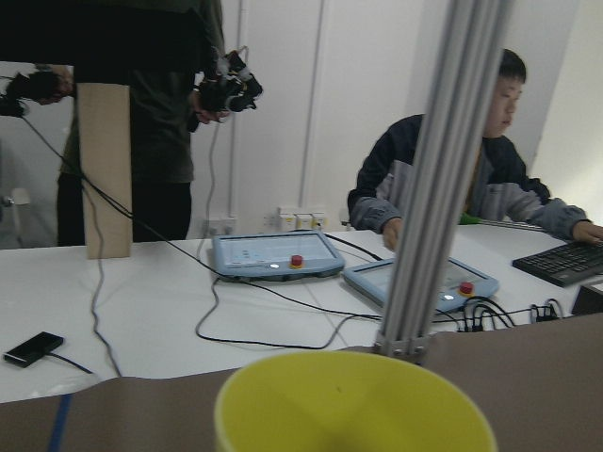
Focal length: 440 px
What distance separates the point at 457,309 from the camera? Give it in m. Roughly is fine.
Around 0.87 meters.
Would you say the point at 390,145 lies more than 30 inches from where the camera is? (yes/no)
Yes.
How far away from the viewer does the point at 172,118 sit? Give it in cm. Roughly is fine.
Around 142 centimeters.
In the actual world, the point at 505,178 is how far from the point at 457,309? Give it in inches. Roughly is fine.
Around 33 inches.
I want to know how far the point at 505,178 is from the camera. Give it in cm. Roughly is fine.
Around 152 centimeters.
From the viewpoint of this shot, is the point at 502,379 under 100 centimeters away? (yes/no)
Yes.
